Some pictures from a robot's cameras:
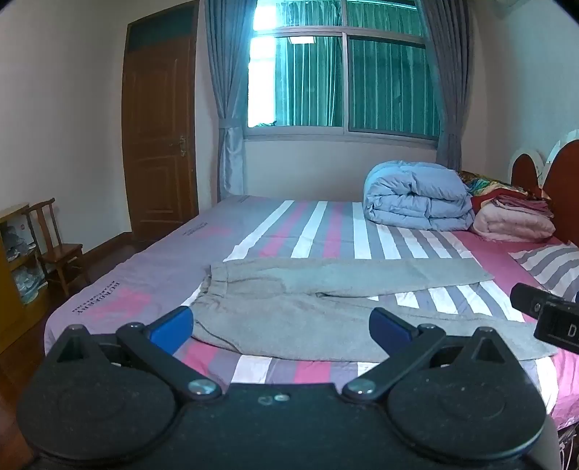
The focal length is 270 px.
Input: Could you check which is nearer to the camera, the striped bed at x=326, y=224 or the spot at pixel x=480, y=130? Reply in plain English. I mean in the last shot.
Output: The striped bed at x=326, y=224 sits closer.
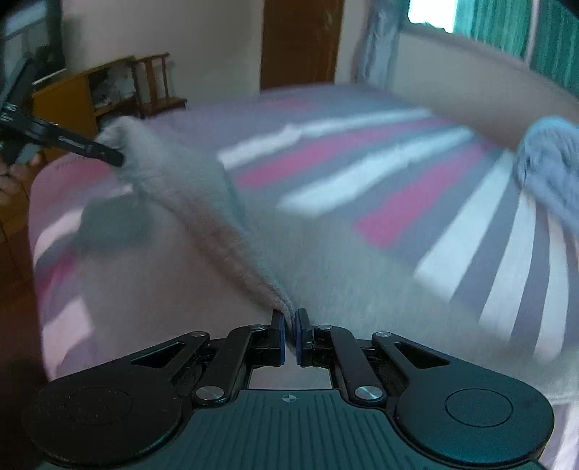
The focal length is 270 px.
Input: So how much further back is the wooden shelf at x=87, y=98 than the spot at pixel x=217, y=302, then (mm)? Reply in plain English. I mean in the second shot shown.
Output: by 844 millimeters
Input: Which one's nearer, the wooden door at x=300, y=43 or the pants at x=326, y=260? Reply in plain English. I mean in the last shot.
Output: That would be the pants.
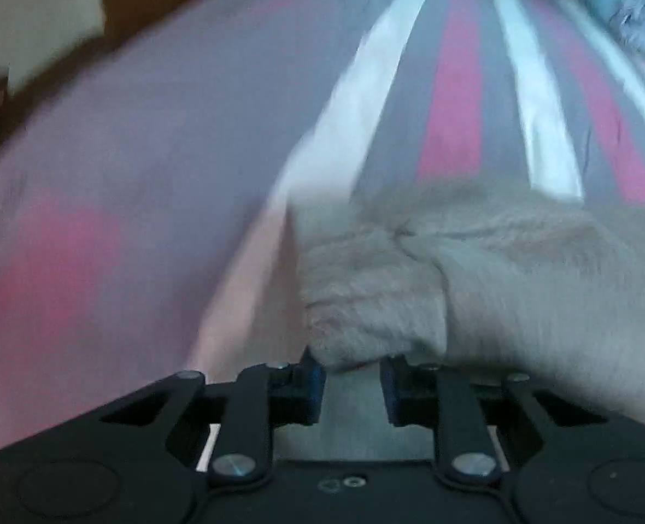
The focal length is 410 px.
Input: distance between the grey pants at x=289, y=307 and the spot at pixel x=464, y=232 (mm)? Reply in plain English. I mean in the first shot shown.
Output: It comes to 994 millimeters.
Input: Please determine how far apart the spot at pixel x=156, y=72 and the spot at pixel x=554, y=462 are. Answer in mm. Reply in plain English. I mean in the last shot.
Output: Approximately 495 millimeters.
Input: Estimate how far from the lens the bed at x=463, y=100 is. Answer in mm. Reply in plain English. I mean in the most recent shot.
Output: Its depth is about 384 millimeters.
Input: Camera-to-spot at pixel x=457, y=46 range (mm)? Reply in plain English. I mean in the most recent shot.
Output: It's 476 millimeters away.
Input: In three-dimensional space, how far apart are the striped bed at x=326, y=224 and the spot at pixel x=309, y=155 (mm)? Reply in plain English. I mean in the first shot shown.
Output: It comes to 973 millimeters.
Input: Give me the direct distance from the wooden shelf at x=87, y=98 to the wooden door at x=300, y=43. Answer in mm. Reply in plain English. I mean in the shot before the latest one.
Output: That's roughly 1464 millimeters.
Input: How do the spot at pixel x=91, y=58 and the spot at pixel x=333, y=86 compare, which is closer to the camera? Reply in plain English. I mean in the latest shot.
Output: Pretty sure it's the spot at pixel x=333, y=86.
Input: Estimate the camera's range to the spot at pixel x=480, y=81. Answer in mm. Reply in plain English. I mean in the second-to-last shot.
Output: That's 927 millimeters.
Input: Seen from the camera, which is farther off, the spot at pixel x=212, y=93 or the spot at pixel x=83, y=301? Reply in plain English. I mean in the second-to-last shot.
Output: The spot at pixel x=212, y=93 sits farther back.
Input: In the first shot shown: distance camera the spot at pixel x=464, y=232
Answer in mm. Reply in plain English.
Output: Estimated at 1087 millimeters.
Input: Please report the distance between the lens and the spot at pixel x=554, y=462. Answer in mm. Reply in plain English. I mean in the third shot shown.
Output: 55 millimeters, roughly.
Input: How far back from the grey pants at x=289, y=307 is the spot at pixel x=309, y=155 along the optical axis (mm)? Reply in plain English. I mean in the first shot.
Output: I'd say 1401 millimeters.
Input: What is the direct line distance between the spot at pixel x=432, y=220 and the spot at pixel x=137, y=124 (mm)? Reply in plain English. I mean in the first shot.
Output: About 2358 millimeters apart.
